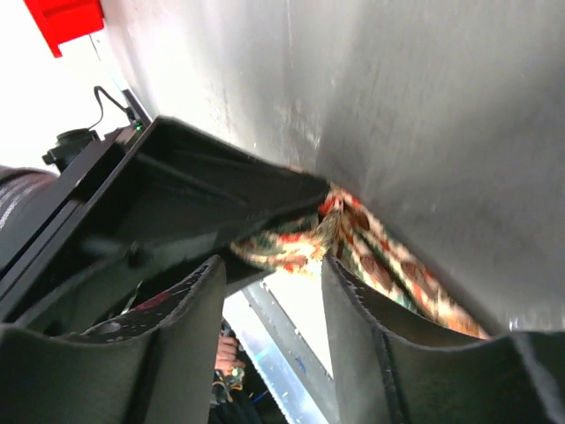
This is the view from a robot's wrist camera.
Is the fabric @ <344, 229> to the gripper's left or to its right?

Right

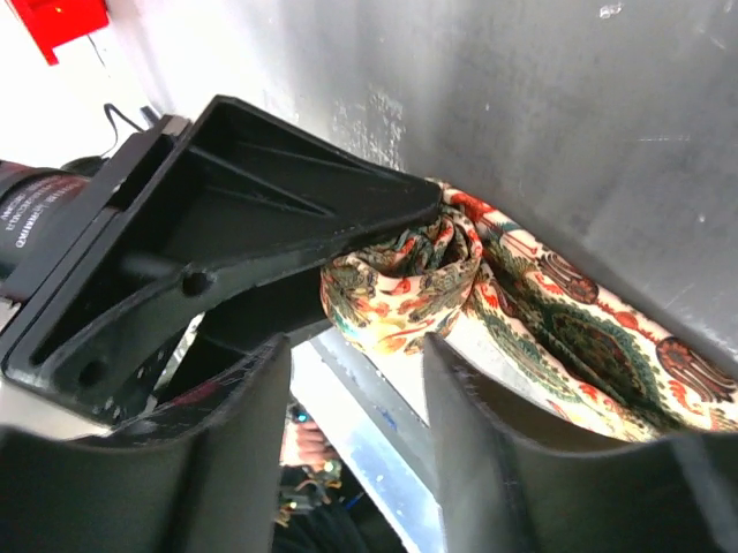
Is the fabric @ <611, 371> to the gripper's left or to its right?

Right

